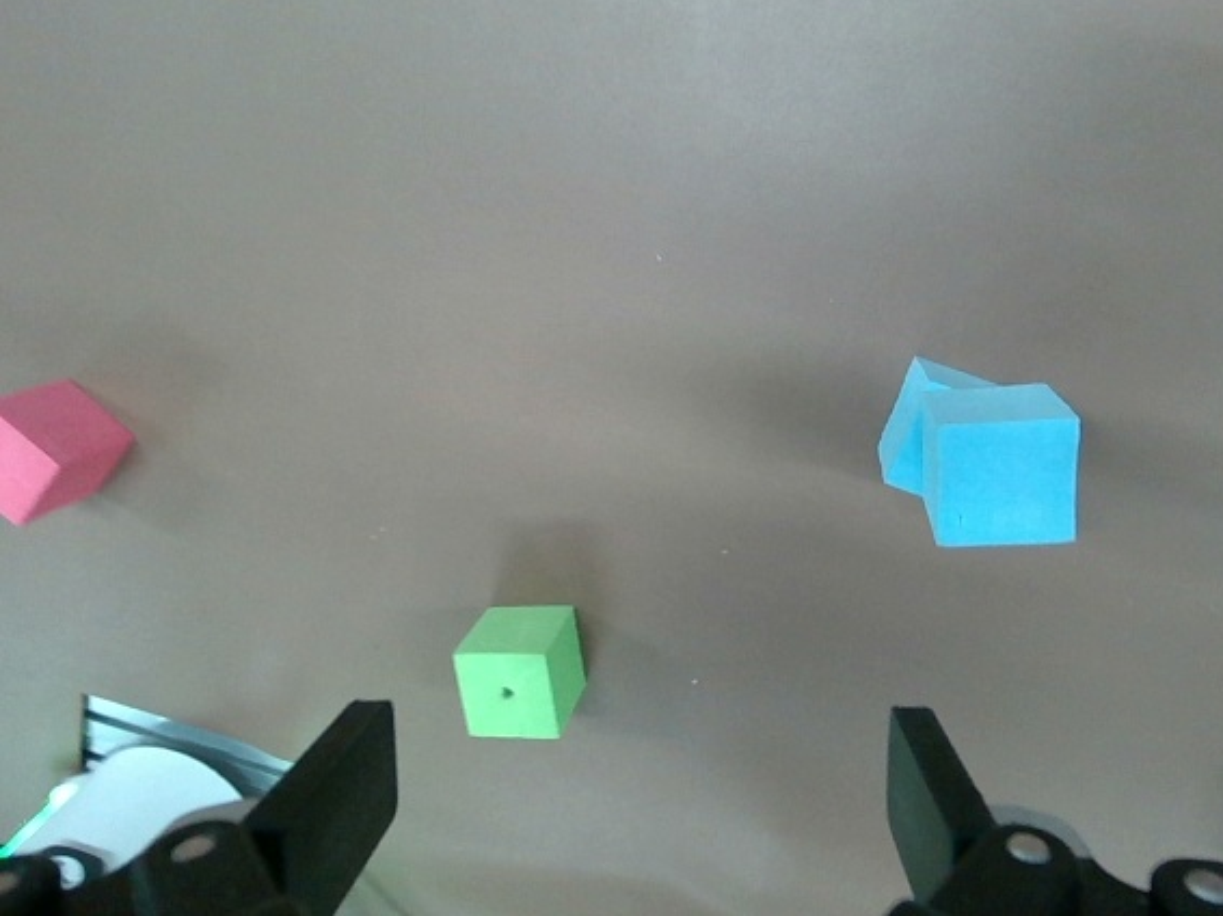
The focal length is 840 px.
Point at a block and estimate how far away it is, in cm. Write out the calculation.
Position in the image: (59, 441)
Edges: (66, 381), (66, 504)
Span in pixels = 504 - 381 = 123 px
Actual span ≈ 8.2 cm
Distance from the camera = focal length × actual span / span in pixels = 840 × 8.2 / 123 = 56.0 cm
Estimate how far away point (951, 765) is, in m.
0.126
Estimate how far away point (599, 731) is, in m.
0.583
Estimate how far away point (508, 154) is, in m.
0.481
